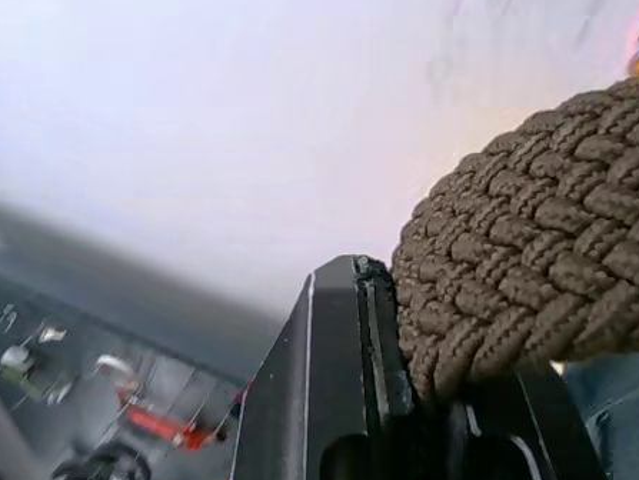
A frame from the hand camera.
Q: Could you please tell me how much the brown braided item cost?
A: Can't tell from the photo.
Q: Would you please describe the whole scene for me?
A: A brown braided item fills much of the right side, next to the black gripper parts at the bottom. Behind them is a large pale surface, and some blurry items, including something red, lie on a grey area at the lower left.
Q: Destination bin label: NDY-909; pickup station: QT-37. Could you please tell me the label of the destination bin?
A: The destination bin label is NDY-909.
Q: Would you say the weave at [618, 252] is behind pixel [256, 165], depth-wise, from the camera's view?
A: nope
Q: Compute the norm of the vector from pixel [628, 192] to the weave at [618, 252]. Tell me briefly.
A: Straight line: 0.7 centimeters.
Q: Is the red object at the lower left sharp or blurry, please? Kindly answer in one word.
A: Blurry
Q: Check whether the distance from the camera to pixel [419, 473] is below 4.9 centimeters.
A: nope
Q: What's the range from the camera to pixel [182, 173]? Answer in a sentence.
A: Pixel [182, 173] sits about 91.0 centimeters away.
